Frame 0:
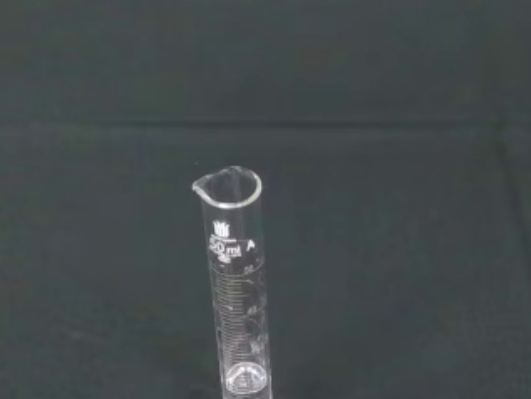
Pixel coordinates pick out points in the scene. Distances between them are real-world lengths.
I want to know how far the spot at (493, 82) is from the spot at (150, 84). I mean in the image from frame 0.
That's roughly 11.2in.
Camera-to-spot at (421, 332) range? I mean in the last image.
It's about 25.3in away.
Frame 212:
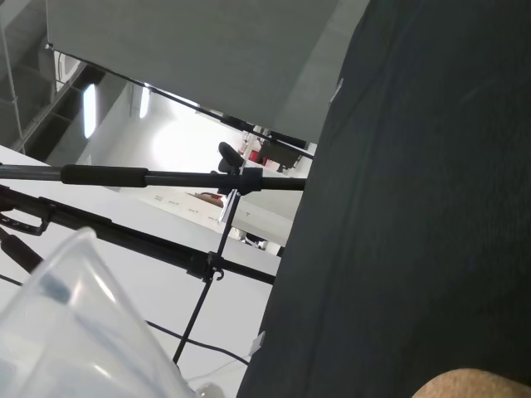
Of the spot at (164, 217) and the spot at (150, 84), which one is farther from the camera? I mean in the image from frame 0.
The spot at (150, 84), by depth.
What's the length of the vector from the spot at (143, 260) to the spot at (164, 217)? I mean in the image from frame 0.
~1.7in
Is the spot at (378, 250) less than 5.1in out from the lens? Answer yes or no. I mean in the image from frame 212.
no
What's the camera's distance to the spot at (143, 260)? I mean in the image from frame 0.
The camera is 27.5in from the spot at (143, 260).
